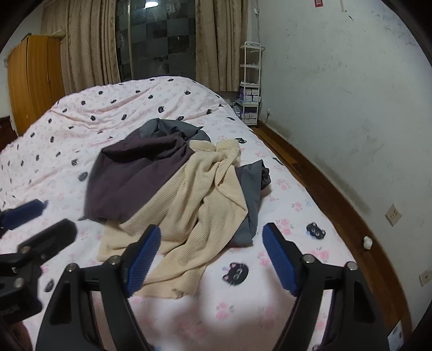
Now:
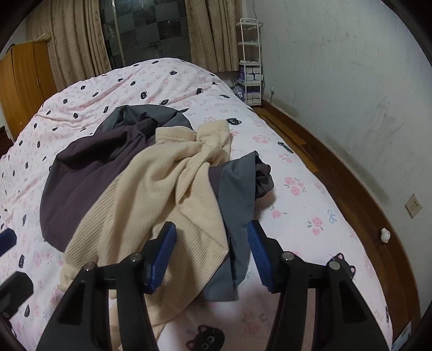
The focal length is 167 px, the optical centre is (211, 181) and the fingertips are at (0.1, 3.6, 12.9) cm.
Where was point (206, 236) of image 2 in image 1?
[234, 204]
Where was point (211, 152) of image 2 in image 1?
[234, 159]
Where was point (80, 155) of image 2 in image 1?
[129, 151]
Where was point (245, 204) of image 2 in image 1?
[255, 189]
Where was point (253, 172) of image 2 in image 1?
[260, 171]
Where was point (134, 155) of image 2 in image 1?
[189, 156]
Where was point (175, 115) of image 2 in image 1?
[198, 132]
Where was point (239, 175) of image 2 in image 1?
[253, 172]
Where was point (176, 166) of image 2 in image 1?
[213, 165]
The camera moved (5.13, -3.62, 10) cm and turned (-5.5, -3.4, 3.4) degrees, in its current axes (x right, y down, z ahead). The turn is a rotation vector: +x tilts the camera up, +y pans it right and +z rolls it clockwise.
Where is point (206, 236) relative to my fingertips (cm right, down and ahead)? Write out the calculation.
Same point in image 1: (234, 204)
Lens distortion: small
Without the rotation = (234, 204) rotated by (5.5, 3.4, -3.4) degrees = (245, 186)
Parallax in y = 186 − 236 = -50 px
Pixels from centre = 186 − 181 = 5 px
Depth = (focal length × move down − pixels from centre × move ahead) / parallax = (167 × (-3.62) − 5 × 10) / (-50) = (-604.54 − 50) / (-50) = -654.54 / (-50) = 13.1 cm
Right of the camera ≈ -0.4 cm
Down from the camera ≈ 4.5 cm
Offset = (right, down, depth) − fingertips = (-0.4, 4.5, 13.1) − (0.1, 3.6, 12.9) = (-0.5, 0.9, 0.2) cm
Between the fingers? yes
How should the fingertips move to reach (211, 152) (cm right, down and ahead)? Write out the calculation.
Same point in image 1: (234, 159)
Lens distortion: small
Without the rotation = (234, 159) rotated by (5.5, 3.4, -3.4) degrees = (243, 140)
Parallax in x = 243 − 211 = 32 px
Pixels from centre = 243 − 211 = 32 px
Depth = (focal length × move right − pixels from centre × move ahead) / parallax = (167 × 5.13 − 32 × 10) / 32 = (856.71 − 320) / 32 = 536.71 / 32 = 16.8 cm
Right of the camera = (x − centre x) × depth / focal length = (211 − 211) × 16.8 / 167 = 0.0 cm
Down from the camera = (y − centre y) × depth / focal length = (152 − 181) × 16.8 / 167 = -2.9 cm
Offset = (right, down, depth) − fingertips = (0.0, -2.9, 16.8) − (0.1, 3.6, 12.9) = (-0.1, -6.5, 3.9) cm
Between the fingers? no
